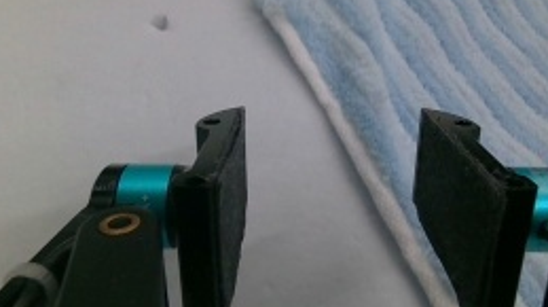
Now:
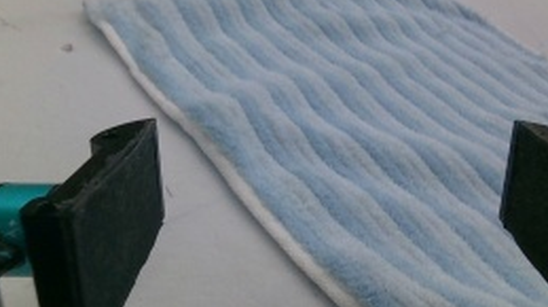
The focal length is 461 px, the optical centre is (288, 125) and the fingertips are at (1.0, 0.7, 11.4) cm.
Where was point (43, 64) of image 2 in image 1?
[126, 49]
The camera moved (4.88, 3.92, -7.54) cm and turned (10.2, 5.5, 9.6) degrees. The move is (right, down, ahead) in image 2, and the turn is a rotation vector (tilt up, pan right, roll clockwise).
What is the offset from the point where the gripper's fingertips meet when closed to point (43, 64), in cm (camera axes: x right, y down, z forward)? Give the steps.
In image 1: (126, 49)
Lens distortion: small
Corrected for the turn = (126, 49) rotated by (-10.2, -5.5, -9.6) degrees = (72, 163)
Shift in y = 163 - 64 = 99 px
Pixels from centre = 163 - 125 = 38 px
Depth = (focal length * move down - pixels from centre * move ahead) / shift = (461 * 3.92 - 38 * (-7.54)) / 99 = (1807.12 - (-286.52)) / 99 = 2093.64 / 99 = 21.1 cm
Right of the camera = (x - centre x) * depth / focal length = (43 - 288) * 21.1 / 461 = -11.2 cm
Down from the camera = (y - centre y) * depth / focal length = (64 - 125) * 21.1 / 461 = -2.8 cm
Offset = (right, down, depth) - fingertips = (-11.2, -2.8, 21.1) - (1.0, 0.7, 11.4) = (-12.2, -3.5, 9.7) cm
Between the fingers? no
